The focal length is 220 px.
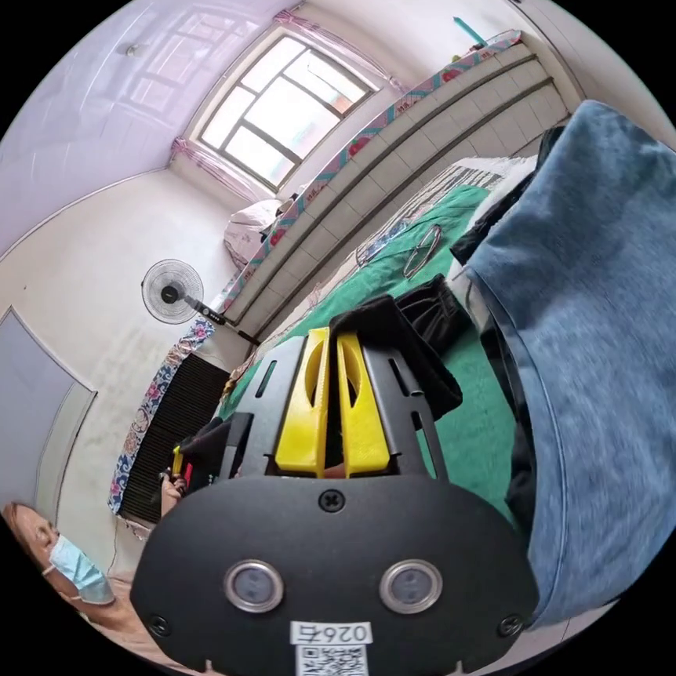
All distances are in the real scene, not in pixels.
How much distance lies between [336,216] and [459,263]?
1.280 meters

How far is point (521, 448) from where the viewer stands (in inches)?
6.29

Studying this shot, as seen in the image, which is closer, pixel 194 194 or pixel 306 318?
pixel 306 318

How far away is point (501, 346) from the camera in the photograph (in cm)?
21.2

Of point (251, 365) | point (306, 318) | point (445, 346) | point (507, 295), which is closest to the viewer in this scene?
point (507, 295)

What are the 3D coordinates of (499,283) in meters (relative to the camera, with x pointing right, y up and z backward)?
(0.162, 0.054, -0.183)

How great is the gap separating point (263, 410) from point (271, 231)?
163.2cm

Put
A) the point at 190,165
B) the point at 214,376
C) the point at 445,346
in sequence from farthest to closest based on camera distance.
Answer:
the point at 190,165 → the point at 214,376 → the point at 445,346

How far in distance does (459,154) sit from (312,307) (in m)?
1.345

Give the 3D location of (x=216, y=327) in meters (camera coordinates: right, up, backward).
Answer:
(-1.154, 0.096, -1.905)

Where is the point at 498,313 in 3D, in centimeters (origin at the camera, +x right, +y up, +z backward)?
(16.7, 2.5, -19.3)

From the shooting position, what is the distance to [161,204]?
2.052m

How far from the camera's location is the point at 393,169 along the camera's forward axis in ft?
3.622

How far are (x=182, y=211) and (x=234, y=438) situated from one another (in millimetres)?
3513

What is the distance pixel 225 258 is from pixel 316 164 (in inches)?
74.35

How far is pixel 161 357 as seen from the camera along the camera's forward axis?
1446 millimetres

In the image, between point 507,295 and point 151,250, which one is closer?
point 507,295

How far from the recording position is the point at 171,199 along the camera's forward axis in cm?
219.5

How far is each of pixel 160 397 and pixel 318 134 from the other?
3.754m

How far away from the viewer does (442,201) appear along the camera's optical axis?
510mm

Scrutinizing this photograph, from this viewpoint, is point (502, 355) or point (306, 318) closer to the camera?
point (502, 355)

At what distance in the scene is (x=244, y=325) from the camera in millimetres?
2026

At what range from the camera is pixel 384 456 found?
61mm
